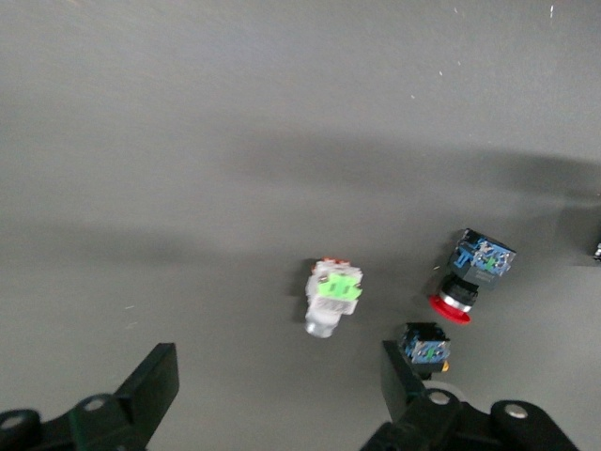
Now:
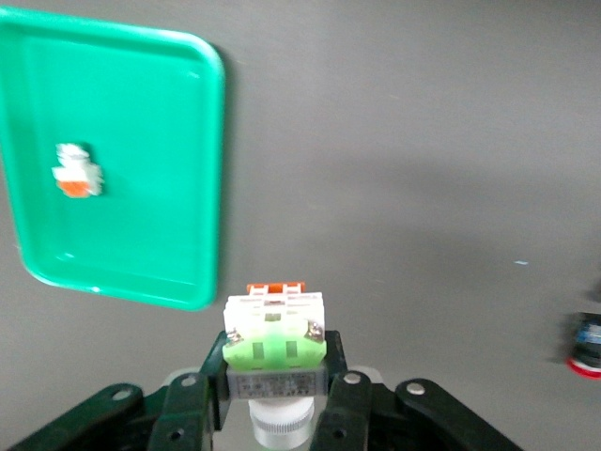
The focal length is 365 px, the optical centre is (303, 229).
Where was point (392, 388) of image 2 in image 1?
on the gripper
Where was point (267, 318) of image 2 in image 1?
moved
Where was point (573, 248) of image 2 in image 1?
[385, 243]
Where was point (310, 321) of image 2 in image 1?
moved
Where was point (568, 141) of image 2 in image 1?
[360, 91]
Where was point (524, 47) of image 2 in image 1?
out of view
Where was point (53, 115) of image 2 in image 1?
out of view
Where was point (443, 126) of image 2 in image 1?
[172, 62]
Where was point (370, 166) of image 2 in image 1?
[66, 130]
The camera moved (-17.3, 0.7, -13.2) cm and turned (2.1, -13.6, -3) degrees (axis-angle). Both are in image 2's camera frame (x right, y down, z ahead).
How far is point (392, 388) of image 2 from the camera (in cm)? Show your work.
Match in image 1: it moves with the camera, so can't triangulate
Depth by eye ~ 53.1 cm
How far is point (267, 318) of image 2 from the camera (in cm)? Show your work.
Match in image 1: it moved, so can't triangulate
Depth by eye ~ 13.3 cm
